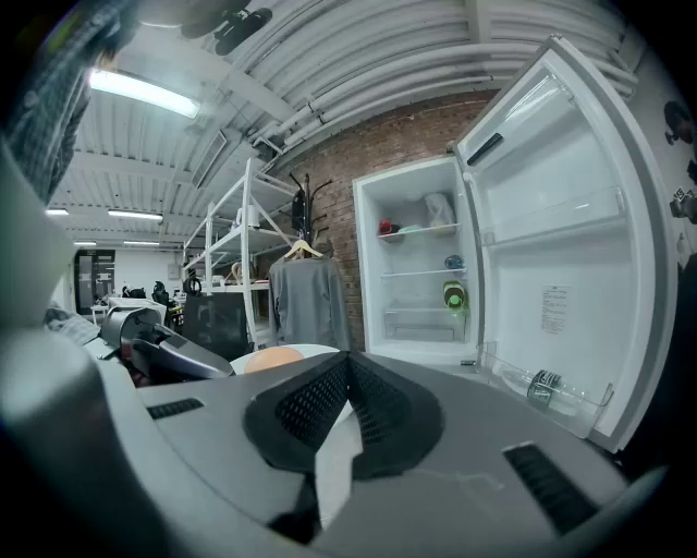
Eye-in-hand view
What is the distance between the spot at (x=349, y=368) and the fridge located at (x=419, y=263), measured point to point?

My estimate is 98.2 cm.

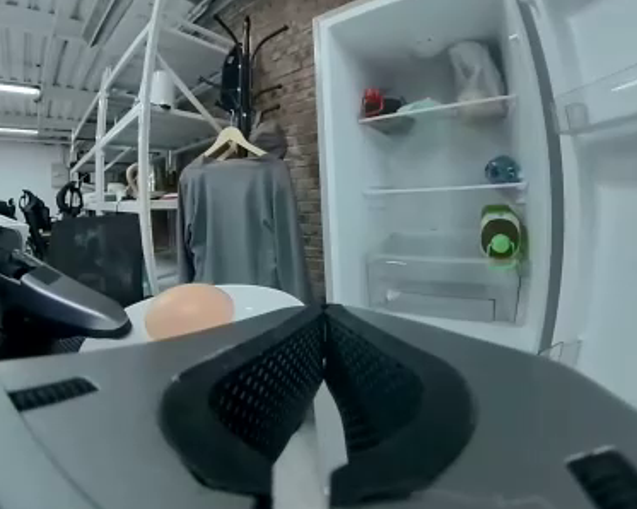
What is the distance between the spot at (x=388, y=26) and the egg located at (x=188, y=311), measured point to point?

My estimate is 68.4 cm.

